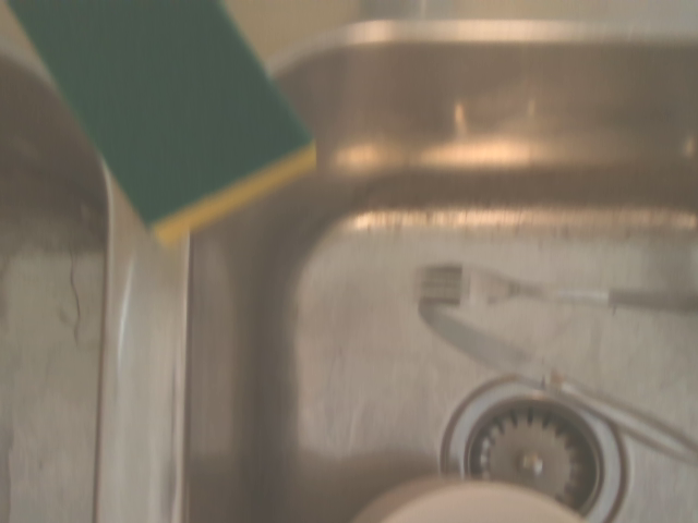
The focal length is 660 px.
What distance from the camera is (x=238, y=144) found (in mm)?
221

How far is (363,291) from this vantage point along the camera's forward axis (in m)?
0.42

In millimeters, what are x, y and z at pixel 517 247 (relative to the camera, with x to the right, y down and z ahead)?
(109, -5, 431)

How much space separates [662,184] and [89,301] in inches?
14.63

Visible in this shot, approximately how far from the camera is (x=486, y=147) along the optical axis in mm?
409

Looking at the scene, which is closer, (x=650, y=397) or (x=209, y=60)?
(x=209, y=60)

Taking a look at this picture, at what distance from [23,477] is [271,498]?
0.15 metres

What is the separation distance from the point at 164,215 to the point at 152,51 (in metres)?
0.06

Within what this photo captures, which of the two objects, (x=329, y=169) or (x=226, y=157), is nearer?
(x=226, y=157)

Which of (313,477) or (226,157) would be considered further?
(313,477)

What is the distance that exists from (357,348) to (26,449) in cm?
20.6

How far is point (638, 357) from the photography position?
428 millimetres

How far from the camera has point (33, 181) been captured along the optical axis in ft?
1.34

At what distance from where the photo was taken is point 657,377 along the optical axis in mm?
427

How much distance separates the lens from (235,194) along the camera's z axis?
0.22 meters

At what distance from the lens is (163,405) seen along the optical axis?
0.21 metres

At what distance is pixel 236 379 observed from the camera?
388mm

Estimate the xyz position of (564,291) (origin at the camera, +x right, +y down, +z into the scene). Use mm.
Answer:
(138, 23, 430)

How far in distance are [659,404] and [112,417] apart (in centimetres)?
34.9

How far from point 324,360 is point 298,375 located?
1.9cm

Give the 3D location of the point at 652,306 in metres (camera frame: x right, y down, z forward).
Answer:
(0.196, 0.033, 0.432)
